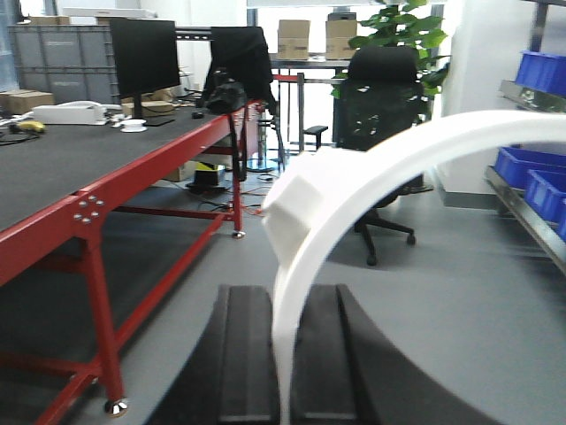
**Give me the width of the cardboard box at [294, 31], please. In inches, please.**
8.8

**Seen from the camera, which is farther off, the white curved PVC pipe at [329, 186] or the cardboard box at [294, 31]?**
cardboard box

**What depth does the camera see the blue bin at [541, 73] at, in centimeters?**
204.6

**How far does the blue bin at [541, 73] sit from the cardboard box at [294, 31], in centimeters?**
176.7

